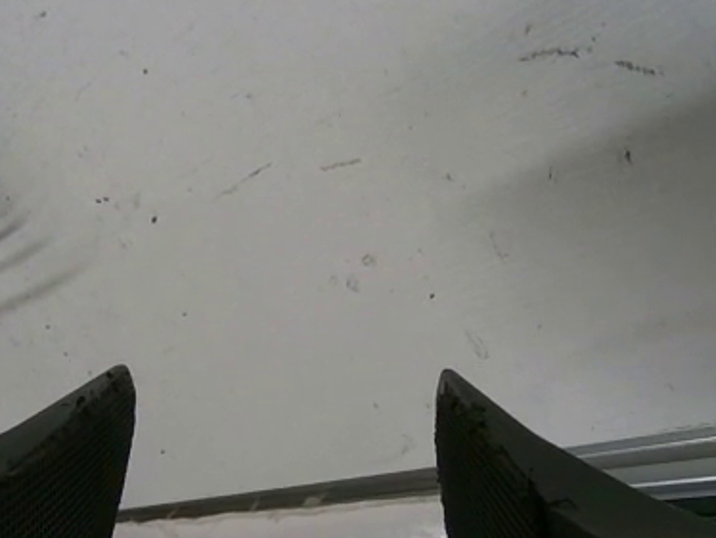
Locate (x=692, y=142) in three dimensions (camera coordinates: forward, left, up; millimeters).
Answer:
(206, -89, 34)

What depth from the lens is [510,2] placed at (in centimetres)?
20.3

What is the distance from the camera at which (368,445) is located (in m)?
0.352

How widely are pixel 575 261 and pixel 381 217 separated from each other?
6.6cm

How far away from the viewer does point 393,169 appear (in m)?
0.251

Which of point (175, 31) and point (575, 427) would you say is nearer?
point (175, 31)

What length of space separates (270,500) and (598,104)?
0.303 metres

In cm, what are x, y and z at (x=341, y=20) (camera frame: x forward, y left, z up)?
(22.6, 0.5, 7.4)

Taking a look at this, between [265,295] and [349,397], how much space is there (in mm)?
61

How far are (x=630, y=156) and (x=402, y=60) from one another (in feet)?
0.232

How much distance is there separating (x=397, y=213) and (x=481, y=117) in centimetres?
4.9

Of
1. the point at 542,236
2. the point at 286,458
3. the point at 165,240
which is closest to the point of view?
the point at 542,236

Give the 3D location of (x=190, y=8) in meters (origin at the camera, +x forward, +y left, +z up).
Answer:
(0.245, 0.055, 0.085)

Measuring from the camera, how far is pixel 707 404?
0.257 meters

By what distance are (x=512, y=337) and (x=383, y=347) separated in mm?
56

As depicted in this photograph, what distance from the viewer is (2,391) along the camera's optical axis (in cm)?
49.1

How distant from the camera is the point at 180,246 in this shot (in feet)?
1.050

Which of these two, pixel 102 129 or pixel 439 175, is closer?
pixel 439 175

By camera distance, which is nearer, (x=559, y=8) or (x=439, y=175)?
(x=559, y=8)

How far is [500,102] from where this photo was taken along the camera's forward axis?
0.726 ft

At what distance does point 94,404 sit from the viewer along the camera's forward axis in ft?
0.395

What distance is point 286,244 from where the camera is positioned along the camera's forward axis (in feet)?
0.960

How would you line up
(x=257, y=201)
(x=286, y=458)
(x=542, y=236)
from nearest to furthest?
(x=542, y=236) < (x=257, y=201) < (x=286, y=458)
